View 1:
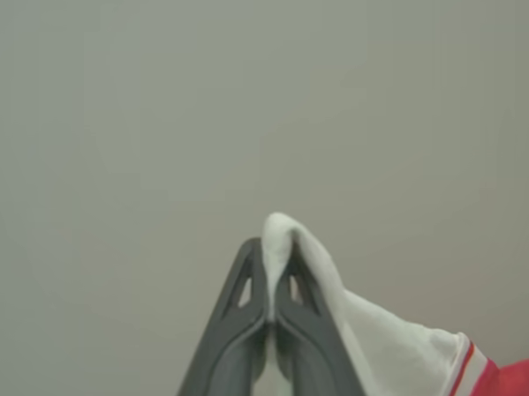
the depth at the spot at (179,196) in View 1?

around 356 millimeters

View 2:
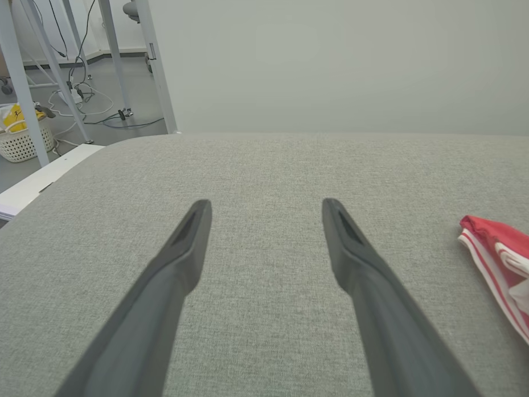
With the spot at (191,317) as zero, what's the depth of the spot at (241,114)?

around 476 millimeters

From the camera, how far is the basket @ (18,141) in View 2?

around 1151 millimeters

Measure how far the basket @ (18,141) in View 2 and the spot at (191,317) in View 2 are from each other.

around 1448 millimeters

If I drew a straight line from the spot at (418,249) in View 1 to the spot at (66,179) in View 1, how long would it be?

around 304 millimeters

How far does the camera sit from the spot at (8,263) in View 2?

around 245 millimeters

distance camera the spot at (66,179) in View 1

around 343 millimeters

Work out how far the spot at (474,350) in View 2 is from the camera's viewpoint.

around 171 millimeters

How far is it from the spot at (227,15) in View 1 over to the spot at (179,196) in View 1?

around 150 millimeters

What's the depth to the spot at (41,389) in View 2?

around 165 millimeters

